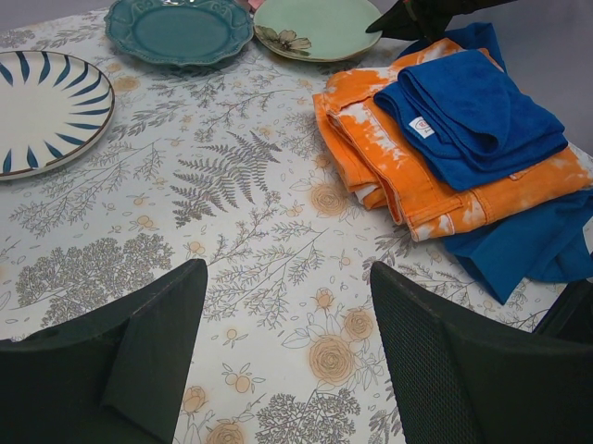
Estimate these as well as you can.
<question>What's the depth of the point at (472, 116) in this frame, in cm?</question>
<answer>37.7 cm</answer>
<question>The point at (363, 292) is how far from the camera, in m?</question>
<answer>0.348 m</answer>
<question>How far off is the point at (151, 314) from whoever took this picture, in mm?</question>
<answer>95 mm</answer>
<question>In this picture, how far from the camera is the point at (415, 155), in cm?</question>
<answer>38.1 cm</answer>
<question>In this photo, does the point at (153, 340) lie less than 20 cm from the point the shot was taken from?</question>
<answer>yes</answer>
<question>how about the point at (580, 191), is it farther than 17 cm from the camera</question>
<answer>yes</answer>
